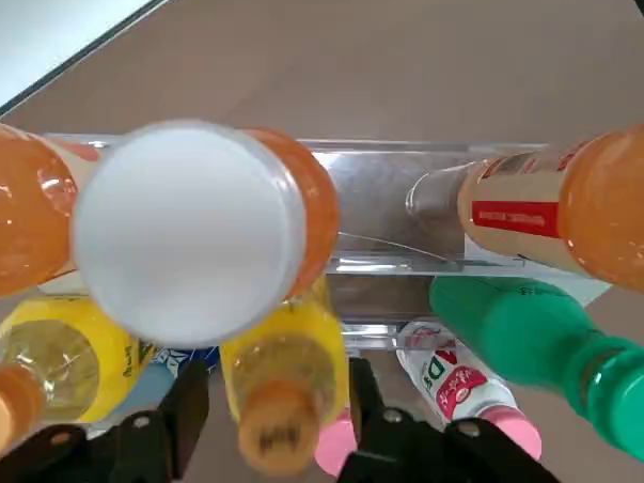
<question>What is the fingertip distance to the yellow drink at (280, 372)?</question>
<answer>0.5 in</answer>
